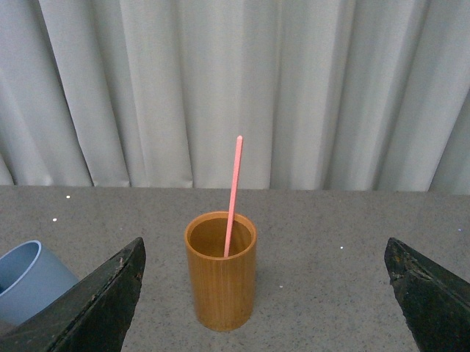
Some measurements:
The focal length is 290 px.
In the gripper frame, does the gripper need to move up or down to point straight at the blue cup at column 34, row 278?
Down.
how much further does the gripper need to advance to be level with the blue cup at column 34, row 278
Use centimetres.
12.6 centimetres.
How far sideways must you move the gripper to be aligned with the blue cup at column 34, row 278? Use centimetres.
Left: 21.1 centimetres.
